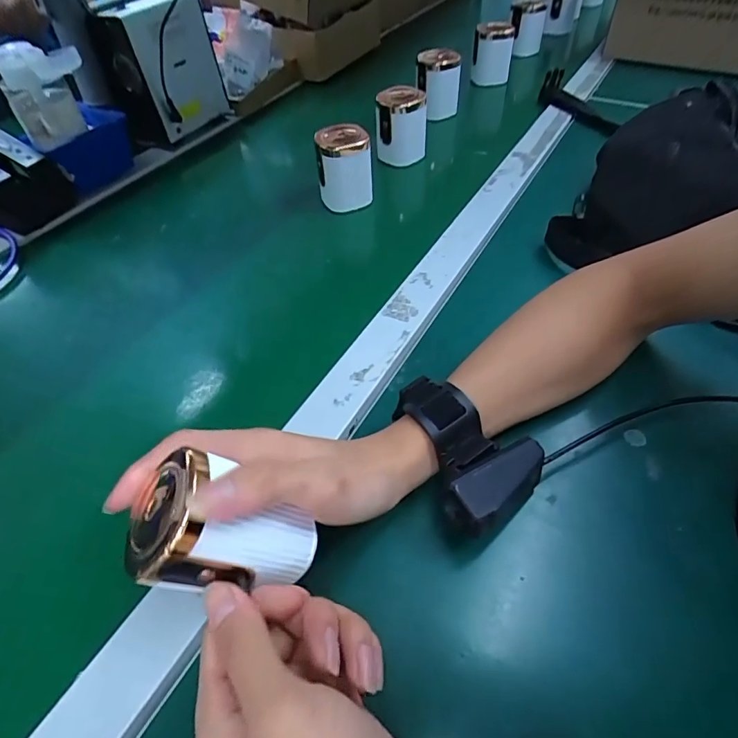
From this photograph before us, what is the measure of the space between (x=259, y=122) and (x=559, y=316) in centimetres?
62.7

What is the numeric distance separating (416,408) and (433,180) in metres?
0.589

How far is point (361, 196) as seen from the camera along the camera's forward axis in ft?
1.677

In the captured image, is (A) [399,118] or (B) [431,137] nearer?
(A) [399,118]

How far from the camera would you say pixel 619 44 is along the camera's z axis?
76.7 cm

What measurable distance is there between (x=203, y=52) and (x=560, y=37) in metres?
0.710

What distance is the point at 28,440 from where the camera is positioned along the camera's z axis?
641 mm

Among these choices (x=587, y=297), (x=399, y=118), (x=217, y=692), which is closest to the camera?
(x=217, y=692)

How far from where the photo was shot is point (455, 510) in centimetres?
25.7

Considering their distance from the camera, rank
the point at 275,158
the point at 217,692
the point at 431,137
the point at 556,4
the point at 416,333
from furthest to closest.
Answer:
1. the point at 556,4
2. the point at 275,158
3. the point at 431,137
4. the point at 416,333
5. the point at 217,692

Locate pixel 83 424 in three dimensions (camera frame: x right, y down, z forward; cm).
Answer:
(-42.2, 8.2, 69.3)

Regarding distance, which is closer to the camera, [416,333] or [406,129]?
[416,333]

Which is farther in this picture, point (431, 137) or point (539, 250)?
point (431, 137)

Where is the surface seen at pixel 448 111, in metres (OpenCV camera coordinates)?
(0.113, -0.367, 0.667)

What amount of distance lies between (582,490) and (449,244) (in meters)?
0.261

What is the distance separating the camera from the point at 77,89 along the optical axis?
0.573 metres

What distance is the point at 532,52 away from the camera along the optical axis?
2.743 feet

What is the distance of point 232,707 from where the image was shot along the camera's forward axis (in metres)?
0.176

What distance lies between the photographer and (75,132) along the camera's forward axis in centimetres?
52.4

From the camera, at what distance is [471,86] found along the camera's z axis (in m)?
0.769

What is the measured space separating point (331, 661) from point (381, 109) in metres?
0.541

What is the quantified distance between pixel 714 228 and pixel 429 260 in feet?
0.719

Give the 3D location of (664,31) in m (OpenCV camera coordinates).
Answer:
(0.499, -0.568, 0.790)
